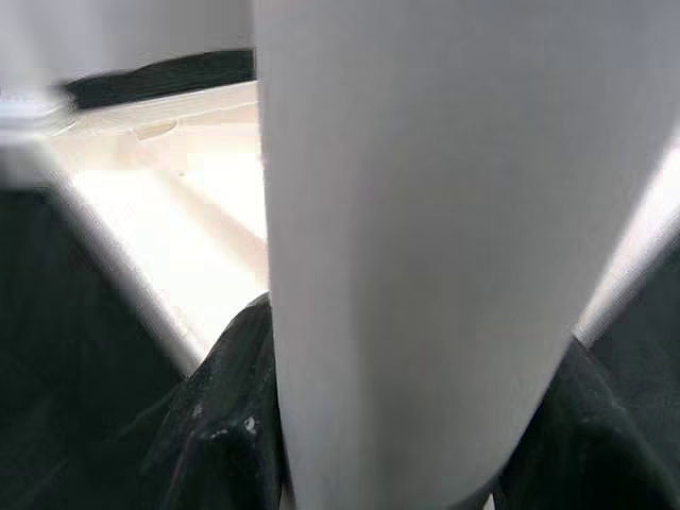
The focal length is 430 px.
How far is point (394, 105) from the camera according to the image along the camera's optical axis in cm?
4.9

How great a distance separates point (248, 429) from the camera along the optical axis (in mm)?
54

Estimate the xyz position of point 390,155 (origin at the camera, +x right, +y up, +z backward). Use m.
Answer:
(0.006, 0.011, -0.052)

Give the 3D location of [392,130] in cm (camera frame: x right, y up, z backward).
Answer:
(0.6, 1.4, -5.1)

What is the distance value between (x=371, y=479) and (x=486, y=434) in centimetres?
1.6

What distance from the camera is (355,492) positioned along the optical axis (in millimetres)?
59

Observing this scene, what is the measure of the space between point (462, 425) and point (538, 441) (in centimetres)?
1.2

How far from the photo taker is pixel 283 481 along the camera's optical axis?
6.4 centimetres

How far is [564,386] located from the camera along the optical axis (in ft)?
0.19

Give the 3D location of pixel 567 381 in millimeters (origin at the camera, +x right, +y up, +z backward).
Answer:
(30, -18, -57)

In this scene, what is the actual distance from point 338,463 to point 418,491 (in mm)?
11

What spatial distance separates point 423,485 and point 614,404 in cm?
2.7

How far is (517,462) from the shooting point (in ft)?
0.20

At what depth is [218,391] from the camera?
0.06m

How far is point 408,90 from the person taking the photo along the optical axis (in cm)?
4.9

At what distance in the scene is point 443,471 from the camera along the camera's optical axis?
0.06 m
